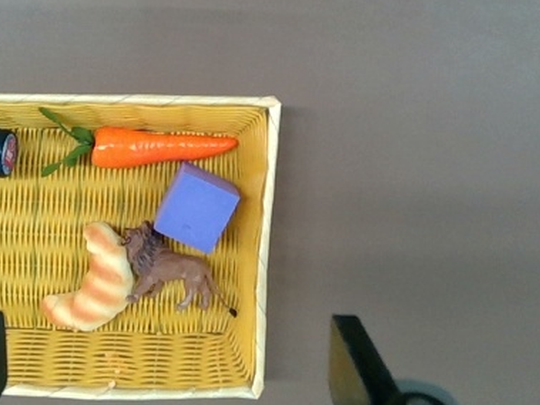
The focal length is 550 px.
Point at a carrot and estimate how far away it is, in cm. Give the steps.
Position in the image: (164, 147)
Edge pixels: (76, 141), (233, 137)
Apparent span = √((233 - 76)² + (141 - 137)²) = 157 px
Real span ≈ 15.7 cm
Distance from the camera = focal length × real span / apparent span = 550 × 15.7 / 157 = 55.0 cm
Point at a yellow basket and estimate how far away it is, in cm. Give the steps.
Position in the image: (59, 381)
Edge pixels: (66, 391), (68, 95)
Apparent span = √((68 - 66)² + (391 - 95)²) = 296 px
Real span ≈ 28.9 cm
Distance from the camera = focal length × real span / apparent span = 550 × 28.9 / 296 = 53.7 cm
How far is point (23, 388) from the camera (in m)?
0.528
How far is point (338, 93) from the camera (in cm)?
56.5
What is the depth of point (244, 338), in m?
0.547
